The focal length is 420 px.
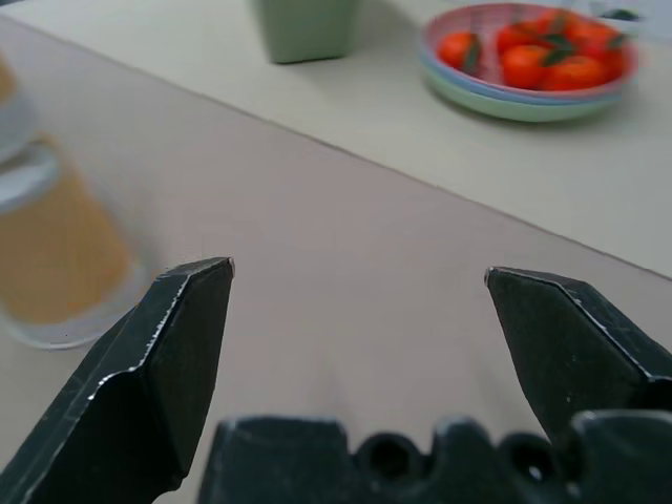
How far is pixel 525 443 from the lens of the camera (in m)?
0.055

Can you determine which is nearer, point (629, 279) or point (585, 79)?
point (629, 279)

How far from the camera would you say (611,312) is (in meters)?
0.068

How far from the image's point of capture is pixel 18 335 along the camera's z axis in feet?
0.741

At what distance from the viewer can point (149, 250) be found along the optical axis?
27.0 centimetres

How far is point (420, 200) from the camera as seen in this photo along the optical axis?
30.5cm

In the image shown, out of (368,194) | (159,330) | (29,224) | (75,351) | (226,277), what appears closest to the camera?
(159,330)

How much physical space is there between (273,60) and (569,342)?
45.1 centimetres

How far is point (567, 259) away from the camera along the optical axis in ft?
0.859

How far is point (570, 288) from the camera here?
0.074 m

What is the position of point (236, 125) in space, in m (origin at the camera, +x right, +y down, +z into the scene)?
(-0.087, -0.119, 0.388)

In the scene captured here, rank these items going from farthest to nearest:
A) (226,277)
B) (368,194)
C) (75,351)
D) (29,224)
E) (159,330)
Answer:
(368,194)
(75,351)
(29,224)
(226,277)
(159,330)

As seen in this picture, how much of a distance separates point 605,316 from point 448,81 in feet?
1.099

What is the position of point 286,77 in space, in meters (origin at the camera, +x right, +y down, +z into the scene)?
(-0.047, -0.189, 0.446)

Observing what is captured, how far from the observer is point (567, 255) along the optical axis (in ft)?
0.867

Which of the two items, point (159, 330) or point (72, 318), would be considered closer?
point (159, 330)

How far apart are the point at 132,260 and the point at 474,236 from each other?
0.214 m

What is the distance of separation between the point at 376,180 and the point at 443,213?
6.1 centimetres

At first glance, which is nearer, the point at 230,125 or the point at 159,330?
the point at 159,330

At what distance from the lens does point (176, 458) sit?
2.55 inches

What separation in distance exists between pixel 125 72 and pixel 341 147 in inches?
11.66

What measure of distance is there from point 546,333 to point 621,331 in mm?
15

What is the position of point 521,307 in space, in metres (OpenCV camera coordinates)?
(0.040, 0.012, 0.087)
